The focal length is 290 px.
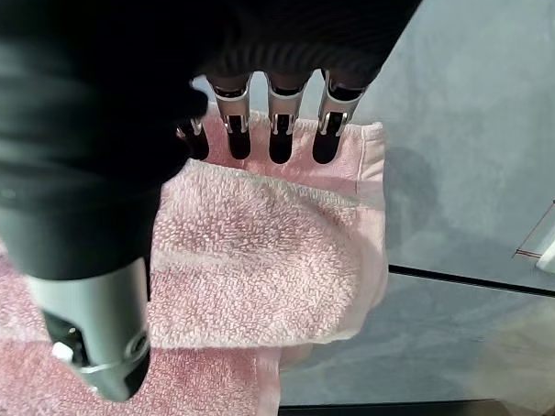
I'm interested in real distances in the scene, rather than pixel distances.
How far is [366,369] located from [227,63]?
1.337 ft

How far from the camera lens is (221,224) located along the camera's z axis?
0.505 ft

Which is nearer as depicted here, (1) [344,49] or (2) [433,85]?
(1) [344,49]

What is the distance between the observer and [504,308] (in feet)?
1.173

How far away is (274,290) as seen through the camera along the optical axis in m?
0.172

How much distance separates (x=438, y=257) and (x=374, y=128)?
17.4 cm

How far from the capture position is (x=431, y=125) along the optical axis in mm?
244

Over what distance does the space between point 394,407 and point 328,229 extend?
0.338 meters

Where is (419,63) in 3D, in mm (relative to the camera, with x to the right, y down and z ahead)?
(102, -104, 222)

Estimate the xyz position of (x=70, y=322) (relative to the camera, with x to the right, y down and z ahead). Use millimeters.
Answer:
(-44, 24, 57)

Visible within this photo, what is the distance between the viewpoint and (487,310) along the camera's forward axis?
354mm

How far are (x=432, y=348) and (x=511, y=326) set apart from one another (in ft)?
0.335

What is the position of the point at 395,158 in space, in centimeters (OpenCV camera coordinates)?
(9.9, -4.1, 25.2)

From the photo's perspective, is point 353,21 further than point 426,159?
No

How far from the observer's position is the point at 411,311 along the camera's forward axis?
0.339 metres

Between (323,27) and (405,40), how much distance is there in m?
0.184

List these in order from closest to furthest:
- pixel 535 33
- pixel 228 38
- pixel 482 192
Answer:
1. pixel 228 38
2. pixel 535 33
3. pixel 482 192

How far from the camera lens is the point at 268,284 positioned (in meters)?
0.171

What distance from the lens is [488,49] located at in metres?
0.224

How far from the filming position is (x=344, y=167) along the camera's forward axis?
0.213 meters

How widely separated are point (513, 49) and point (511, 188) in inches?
4.76

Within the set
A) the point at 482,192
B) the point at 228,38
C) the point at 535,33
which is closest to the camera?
the point at 228,38

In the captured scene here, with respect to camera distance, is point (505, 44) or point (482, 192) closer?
point (505, 44)
